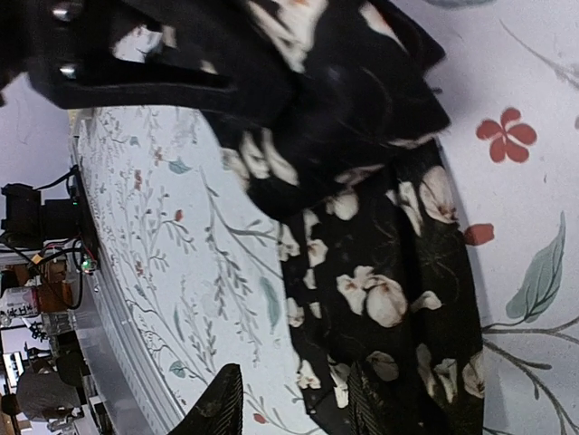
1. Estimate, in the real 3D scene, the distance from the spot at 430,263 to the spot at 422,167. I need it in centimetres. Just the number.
2.8
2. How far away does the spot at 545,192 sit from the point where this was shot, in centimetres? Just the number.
6.4
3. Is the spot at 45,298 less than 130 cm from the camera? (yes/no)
yes
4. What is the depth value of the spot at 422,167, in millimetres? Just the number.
83
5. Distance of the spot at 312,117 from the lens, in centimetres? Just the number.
6.7
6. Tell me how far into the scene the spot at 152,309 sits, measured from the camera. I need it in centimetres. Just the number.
23.4
